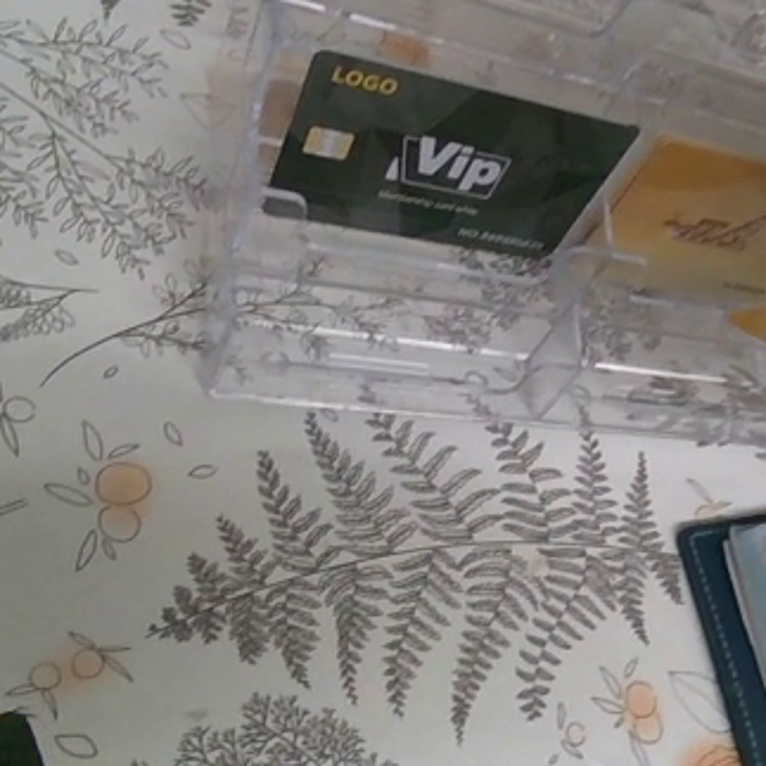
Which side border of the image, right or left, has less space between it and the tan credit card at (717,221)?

Right

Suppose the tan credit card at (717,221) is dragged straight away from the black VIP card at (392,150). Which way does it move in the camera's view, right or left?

Right

